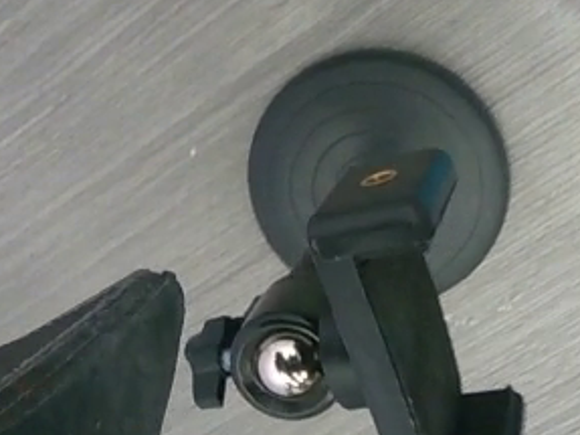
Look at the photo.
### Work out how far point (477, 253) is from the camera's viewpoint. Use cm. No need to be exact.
33 cm

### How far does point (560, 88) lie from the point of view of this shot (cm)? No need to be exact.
31 cm

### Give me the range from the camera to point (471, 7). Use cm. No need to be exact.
31 cm

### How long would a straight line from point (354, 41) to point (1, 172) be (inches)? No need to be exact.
7 in

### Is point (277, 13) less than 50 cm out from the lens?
Yep

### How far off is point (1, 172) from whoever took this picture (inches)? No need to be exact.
15 in

